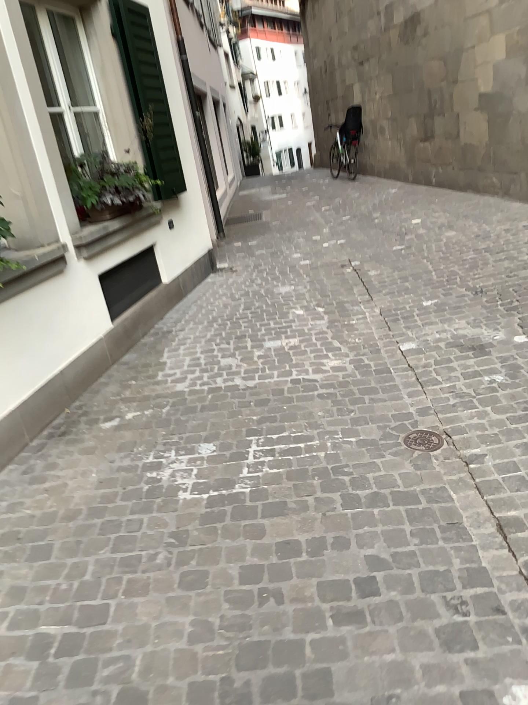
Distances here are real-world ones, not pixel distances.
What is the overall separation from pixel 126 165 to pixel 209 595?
3336 millimetres

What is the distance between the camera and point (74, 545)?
2.21 m

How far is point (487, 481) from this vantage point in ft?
7.50

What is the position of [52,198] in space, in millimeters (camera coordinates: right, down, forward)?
(-1264, -903, 3451)

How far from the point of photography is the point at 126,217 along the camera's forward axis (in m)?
4.30

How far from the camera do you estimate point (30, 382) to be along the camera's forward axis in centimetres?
312

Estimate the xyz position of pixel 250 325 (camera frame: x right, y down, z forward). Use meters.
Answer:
(-0.11, -0.19, 4.37)

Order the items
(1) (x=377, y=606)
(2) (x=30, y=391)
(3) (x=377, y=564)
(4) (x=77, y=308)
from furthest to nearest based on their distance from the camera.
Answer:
(4) (x=77, y=308)
(2) (x=30, y=391)
(3) (x=377, y=564)
(1) (x=377, y=606)

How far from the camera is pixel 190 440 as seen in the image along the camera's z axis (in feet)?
9.42

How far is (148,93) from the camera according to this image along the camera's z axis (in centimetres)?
484

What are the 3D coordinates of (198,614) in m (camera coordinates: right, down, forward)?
(-0.21, 0.83, 1.83)

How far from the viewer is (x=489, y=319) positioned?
374 centimetres

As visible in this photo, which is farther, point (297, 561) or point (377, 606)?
point (297, 561)

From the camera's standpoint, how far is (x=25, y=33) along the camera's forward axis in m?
3.43

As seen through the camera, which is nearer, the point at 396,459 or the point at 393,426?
the point at 396,459

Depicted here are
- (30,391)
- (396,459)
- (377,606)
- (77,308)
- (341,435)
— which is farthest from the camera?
(77,308)

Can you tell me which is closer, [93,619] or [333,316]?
[93,619]

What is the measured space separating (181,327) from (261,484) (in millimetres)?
2291

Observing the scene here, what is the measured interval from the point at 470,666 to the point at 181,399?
212 centimetres

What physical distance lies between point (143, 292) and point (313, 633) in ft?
11.2

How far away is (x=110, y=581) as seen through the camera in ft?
6.60

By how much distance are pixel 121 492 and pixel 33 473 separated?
0.52m

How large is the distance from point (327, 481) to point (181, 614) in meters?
0.83
